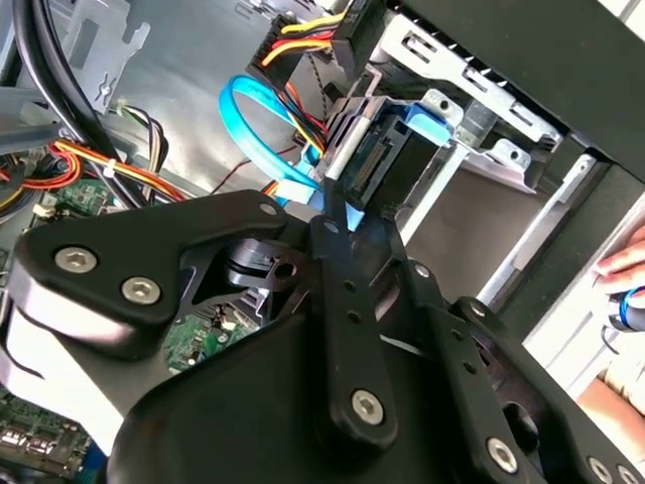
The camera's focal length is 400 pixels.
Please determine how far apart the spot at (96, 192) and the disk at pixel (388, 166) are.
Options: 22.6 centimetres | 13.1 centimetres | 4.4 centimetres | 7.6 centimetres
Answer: 22.6 centimetres
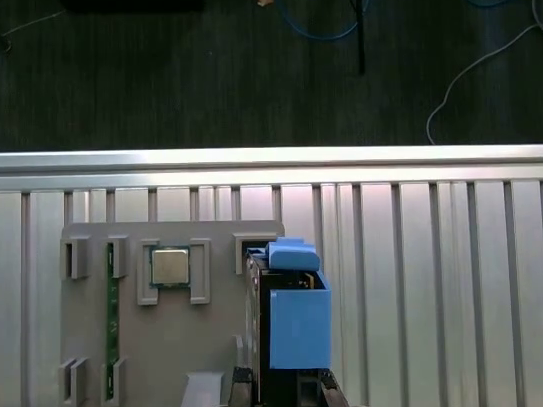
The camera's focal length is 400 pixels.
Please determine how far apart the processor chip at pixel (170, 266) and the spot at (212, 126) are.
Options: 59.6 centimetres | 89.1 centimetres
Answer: 89.1 centimetres
